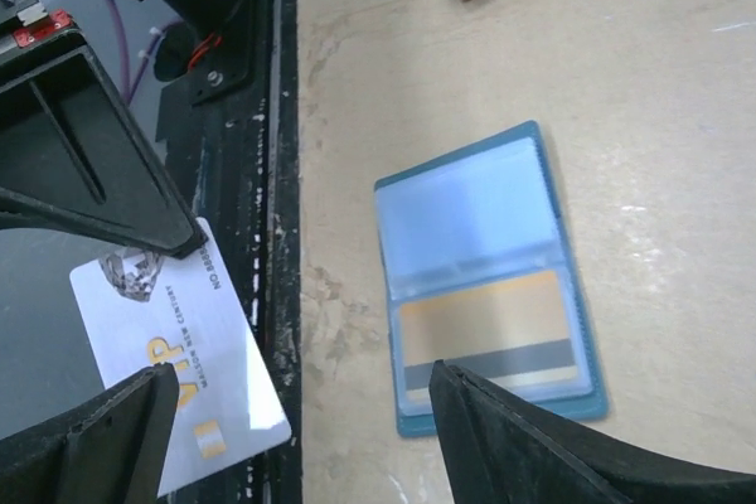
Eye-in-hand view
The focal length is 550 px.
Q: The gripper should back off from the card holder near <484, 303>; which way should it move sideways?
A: Left
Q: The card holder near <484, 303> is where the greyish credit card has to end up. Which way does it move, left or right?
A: Right
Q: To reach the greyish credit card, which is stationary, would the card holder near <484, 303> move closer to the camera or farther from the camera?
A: Closer
